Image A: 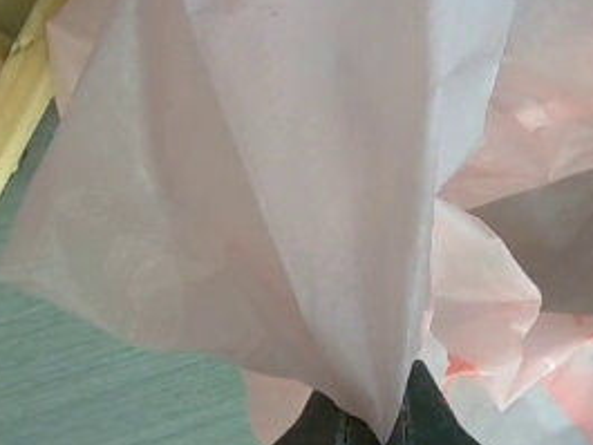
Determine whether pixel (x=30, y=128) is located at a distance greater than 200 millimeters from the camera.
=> yep
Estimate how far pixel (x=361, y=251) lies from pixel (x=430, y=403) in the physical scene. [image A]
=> 25 millimeters
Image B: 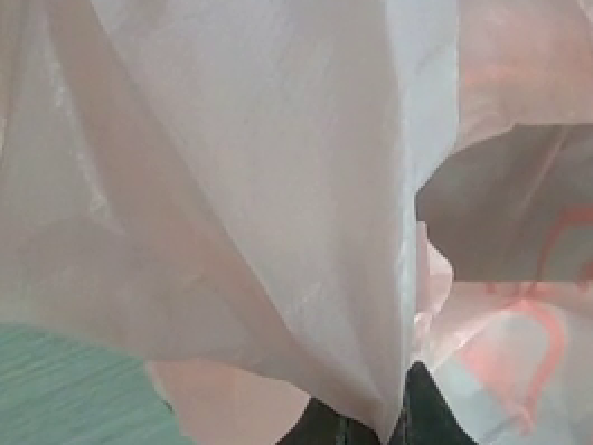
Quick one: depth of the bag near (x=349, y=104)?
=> 126 millimeters
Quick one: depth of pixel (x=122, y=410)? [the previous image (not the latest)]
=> 379 millimeters
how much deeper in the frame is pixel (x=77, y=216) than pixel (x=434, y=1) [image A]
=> 39 millimeters
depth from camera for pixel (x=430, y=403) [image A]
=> 116 millimeters
